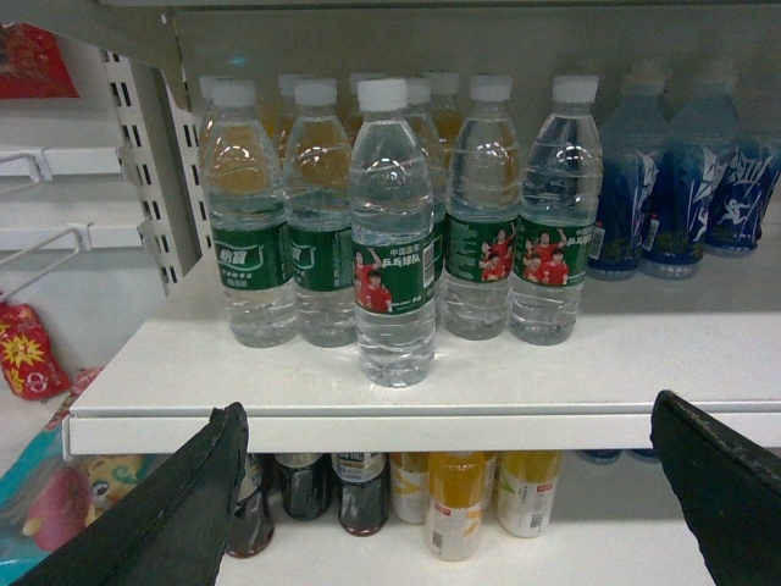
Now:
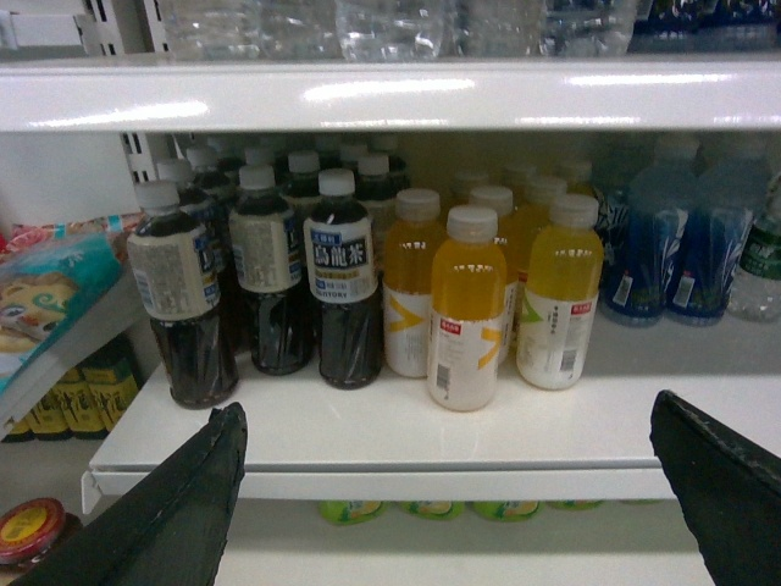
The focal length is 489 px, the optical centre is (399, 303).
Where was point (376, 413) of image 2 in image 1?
[385, 563]
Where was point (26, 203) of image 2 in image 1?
[87, 350]
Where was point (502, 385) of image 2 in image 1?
[487, 532]
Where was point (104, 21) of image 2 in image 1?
[159, 219]
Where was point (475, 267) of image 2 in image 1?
[463, 468]
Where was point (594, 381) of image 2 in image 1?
[562, 527]
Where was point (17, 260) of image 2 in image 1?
hidden
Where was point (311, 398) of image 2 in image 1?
[333, 547]
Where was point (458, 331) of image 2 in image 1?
[450, 512]
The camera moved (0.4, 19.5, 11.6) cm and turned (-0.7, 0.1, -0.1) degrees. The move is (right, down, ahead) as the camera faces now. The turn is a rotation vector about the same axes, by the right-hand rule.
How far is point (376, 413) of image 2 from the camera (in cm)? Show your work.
Same point in image 1: (385, 563)
Lens distortion: small
Without the rotation = (385, 563) rotated by (0.7, -0.1, 0.1) degrees = (384, 555)
Parallax in y = 555 - 413 = 142 px
Pixels from centre = 555 - 303 = 252 px
Depth = (focal length · move down - pixels from centre · move ahead) / parallax = (489 · 19.5 - 252 · 11.6) / 142 = (9535.5 - 2923.2) / 142 = 6612.3 / 142 = 46.6 cm
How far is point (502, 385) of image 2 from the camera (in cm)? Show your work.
Same point in image 1: (487, 532)
Lens distortion: small
Without the rotation = (487, 532) rotated by (0.7, -0.1, 0.1) degrees = (485, 525)
Parallax in y = 525 - 385 = 140 px
Pixels from centre = 525 - 303 = 222 px
Depth = (focal length · move down - pixels from centre · move ahead) / parallax = (489 · 19.5 - 222 · 11.6) / 140 = (9535.5 - 2575.2) / 140 = 6960.3 / 140 = 49.7 cm
